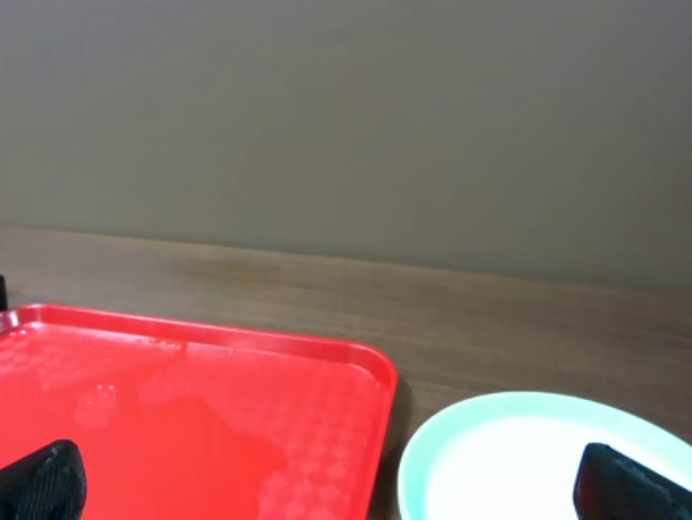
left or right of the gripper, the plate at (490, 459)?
Right.
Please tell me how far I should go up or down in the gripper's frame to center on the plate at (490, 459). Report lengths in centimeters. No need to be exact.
Down 18 cm.
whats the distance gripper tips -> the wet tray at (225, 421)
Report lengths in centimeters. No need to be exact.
Roughly 30 cm.
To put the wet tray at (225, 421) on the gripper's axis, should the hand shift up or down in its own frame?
Down.
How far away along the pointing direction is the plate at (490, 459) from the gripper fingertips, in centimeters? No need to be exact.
Roughly 18 cm.
